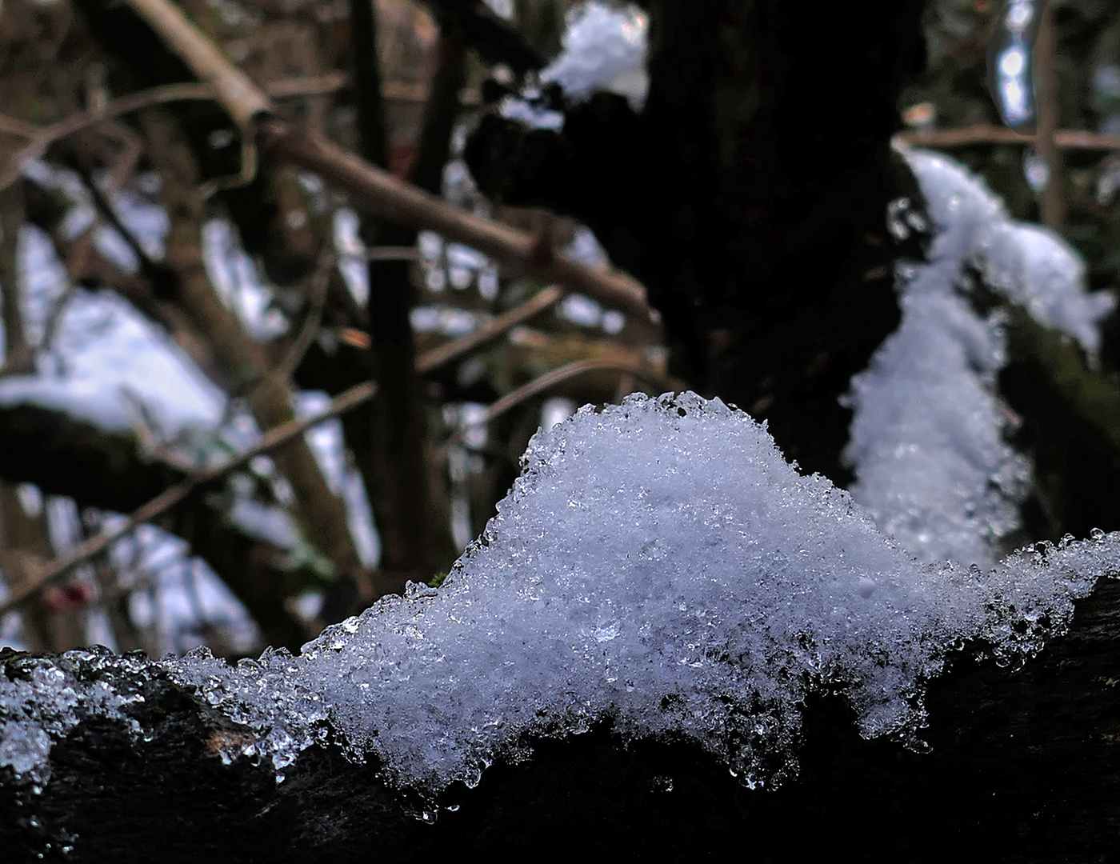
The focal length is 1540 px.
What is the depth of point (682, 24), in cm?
53.1
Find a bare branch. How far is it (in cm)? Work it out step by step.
Location: (560, 377)
Endpoints: (0, 606), (655, 371)
Size in pixels = √((655 - 0)² + (606 - 371)²) = 696 px
Actual size ≈ 30.5 cm
Distance = focal length × actual size / size in pixels = 1540 × 30.5 / 696 = 67.5 cm
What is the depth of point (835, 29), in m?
0.52
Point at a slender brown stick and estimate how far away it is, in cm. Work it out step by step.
Location: (445, 218)
Endpoints: (260, 131), (650, 313)
Size in pixels = √((650 - 260)² + (313 - 131)²) = 430 px
Actual size ≈ 20.6 cm
Distance = focal length × actual size / size in pixels = 1540 × 20.6 / 430 = 73.8 cm
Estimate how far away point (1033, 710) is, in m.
0.37
